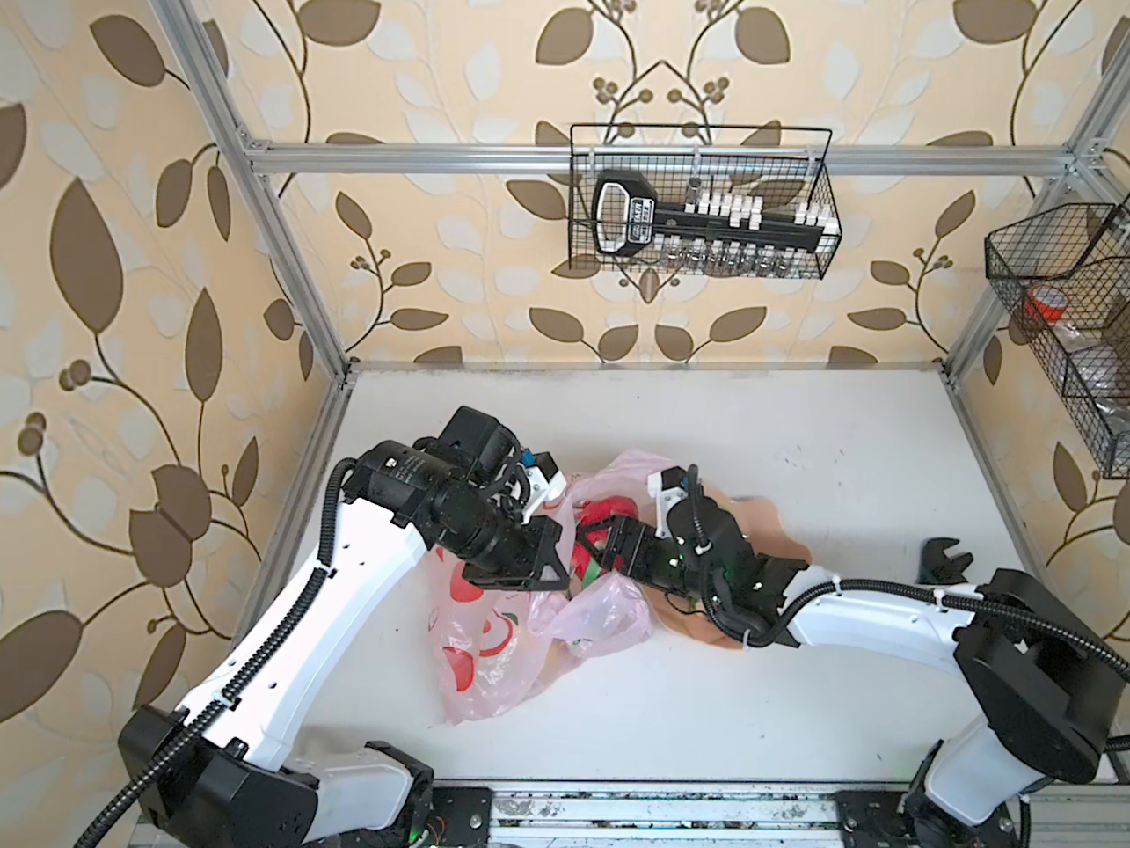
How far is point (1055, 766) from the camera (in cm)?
46.2
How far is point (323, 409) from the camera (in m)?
1.238
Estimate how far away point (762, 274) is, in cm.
90.3
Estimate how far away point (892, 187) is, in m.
0.980
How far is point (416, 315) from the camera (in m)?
1.181
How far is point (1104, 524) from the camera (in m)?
0.902
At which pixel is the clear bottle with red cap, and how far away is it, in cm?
(1049, 307), 82.0 cm
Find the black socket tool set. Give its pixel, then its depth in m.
(707, 232), 0.859 m
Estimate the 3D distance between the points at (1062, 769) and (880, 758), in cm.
38.4
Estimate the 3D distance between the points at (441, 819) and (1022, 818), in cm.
65.6
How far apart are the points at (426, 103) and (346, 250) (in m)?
0.301
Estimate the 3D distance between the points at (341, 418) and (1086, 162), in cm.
122.9
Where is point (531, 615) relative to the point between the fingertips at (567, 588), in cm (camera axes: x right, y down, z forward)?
-3.6, 2.2, -2.6
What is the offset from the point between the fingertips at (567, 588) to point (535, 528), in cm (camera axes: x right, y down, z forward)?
-2.7, -7.5, -7.0
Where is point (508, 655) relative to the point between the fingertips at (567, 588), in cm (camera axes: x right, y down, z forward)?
-7.1, 8.9, 4.4
